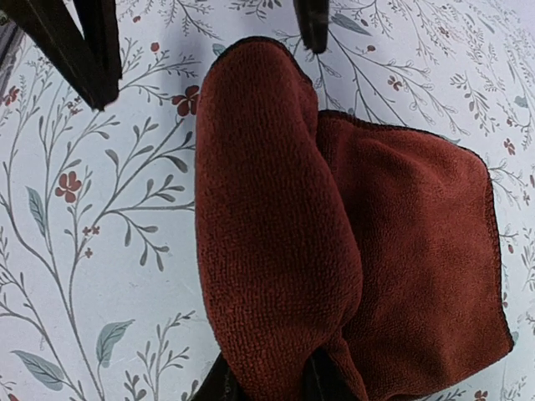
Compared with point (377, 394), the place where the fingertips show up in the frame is higher.
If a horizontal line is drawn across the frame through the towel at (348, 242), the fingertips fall below it.
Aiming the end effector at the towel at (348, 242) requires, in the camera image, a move up.
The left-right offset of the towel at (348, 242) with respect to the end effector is 2.1 cm to the right.
